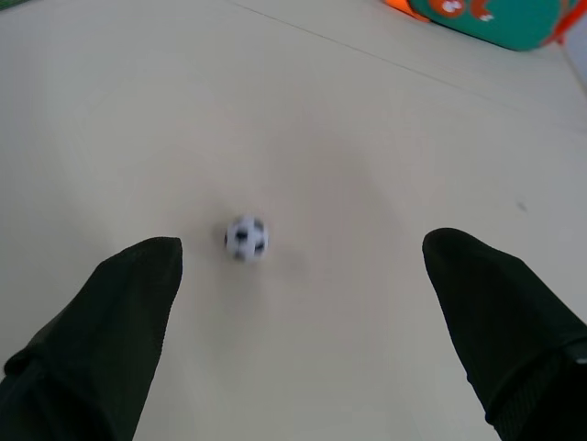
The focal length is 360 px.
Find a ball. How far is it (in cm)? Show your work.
Pixel: (248, 234)
Opposite edges: (224, 238), (268, 238)
Apparent size = 268 - 224 = 44 px
True size ≈ 2.4 cm
Distance = focal length · true size / apparent size = 360 · 2.4 / 44 = 19.6 cm
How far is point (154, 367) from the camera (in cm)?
8.1
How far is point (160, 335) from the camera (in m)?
0.085
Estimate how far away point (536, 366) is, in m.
0.060
